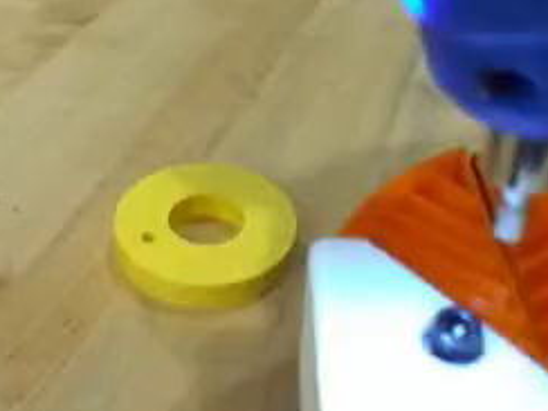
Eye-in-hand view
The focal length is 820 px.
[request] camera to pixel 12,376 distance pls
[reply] approx. 34.4cm
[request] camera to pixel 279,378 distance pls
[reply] approx. 35.2cm
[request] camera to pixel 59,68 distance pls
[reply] approx. 52.6cm
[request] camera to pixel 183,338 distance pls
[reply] approx. 36.4cm
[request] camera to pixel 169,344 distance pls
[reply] approx. 36.2cm
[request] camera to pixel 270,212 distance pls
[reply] approx. 40.7cm
